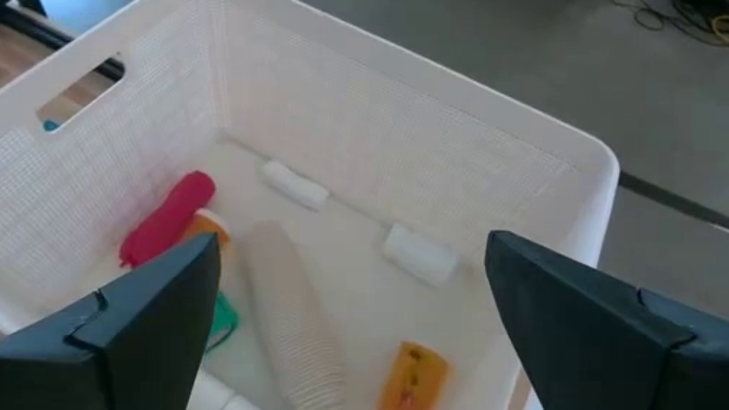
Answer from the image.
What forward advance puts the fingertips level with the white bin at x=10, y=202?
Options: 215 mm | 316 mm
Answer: 215 mm
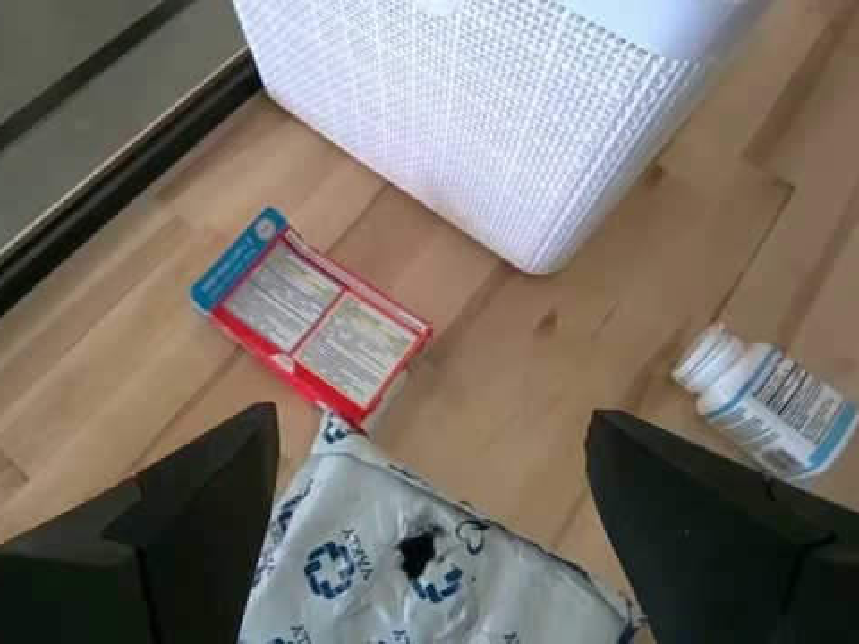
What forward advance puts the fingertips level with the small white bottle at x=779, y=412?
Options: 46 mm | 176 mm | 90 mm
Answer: 176 mm
